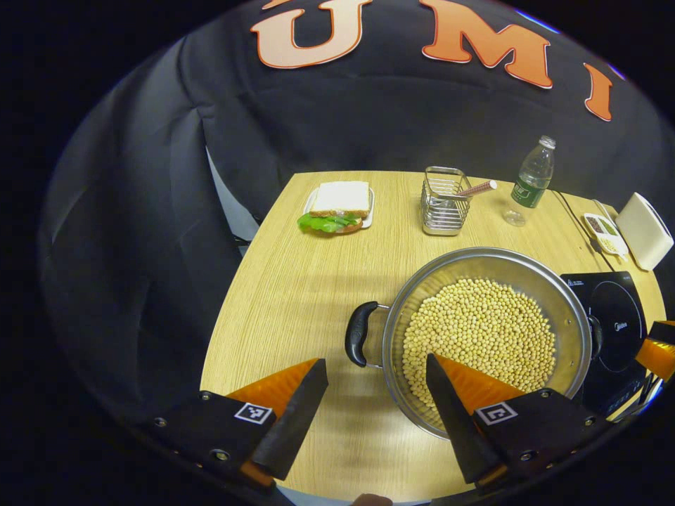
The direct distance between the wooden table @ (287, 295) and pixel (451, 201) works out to 33 centimeters.
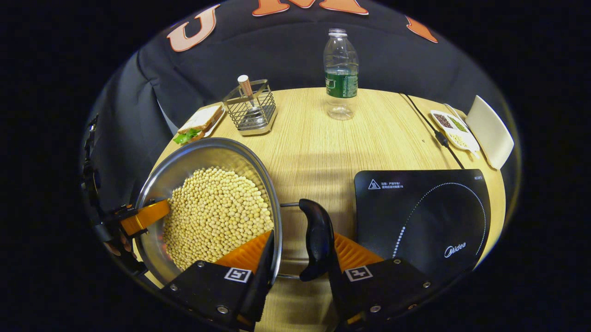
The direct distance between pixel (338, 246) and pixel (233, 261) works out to 8 centimeters.
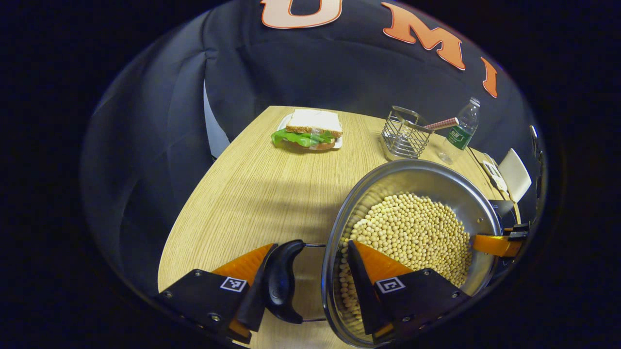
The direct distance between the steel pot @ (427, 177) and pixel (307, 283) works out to 22 centimeters.
